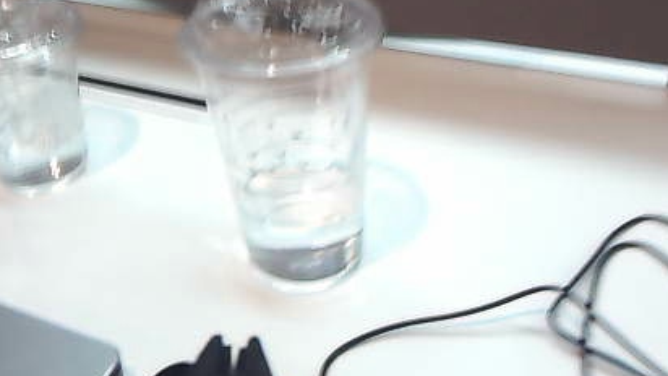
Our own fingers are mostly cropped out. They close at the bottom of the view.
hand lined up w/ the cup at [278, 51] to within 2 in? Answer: Nope
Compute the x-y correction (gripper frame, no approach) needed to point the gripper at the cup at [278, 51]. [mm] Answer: Move the gripper 9 mm left and 79 mm down.
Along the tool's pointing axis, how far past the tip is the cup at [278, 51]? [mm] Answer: The cup at [278, 51] is 226 mm ahead.
